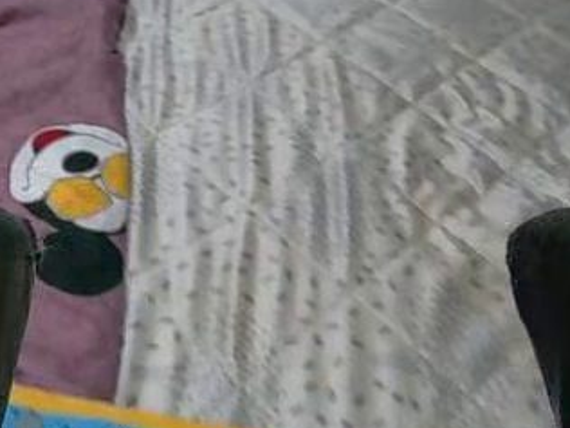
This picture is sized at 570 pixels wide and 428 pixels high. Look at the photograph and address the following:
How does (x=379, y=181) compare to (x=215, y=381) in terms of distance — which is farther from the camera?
(x=379, y=181)

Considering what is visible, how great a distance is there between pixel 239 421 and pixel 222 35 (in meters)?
0.34

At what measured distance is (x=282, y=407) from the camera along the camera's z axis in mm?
421

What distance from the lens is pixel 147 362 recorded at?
0.42 m

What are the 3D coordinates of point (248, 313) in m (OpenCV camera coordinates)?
(-0.023, 0.061, 0.455)

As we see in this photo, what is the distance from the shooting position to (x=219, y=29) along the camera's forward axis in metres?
0.63

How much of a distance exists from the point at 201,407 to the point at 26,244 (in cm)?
33.3

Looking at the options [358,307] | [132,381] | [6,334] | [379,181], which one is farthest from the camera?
[379,181]

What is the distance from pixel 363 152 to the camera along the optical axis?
56.2 centimetres

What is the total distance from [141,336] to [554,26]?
1.685 feet

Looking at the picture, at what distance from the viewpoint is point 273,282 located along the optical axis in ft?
1.55

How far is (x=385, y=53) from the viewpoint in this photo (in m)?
0.65

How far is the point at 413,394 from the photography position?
17.37 inches

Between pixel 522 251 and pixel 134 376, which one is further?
pixel 134 376

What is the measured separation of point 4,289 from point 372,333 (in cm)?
39.1

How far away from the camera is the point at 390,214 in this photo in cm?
52.8

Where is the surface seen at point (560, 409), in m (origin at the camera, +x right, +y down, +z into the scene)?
(0.034, 0.024, 0.096)

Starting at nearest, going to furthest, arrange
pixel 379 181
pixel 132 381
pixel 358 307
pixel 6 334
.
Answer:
pixel 6 334
pixel 132 381
pixel 358 307
pixel 379 181

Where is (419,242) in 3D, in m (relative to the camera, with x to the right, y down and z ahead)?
(0.091, 0.020, 0.516)

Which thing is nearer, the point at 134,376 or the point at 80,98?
the point at 134,376

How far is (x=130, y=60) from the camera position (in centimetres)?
58.1

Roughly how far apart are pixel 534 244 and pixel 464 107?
53.7 cm

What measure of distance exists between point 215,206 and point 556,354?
0.41 m
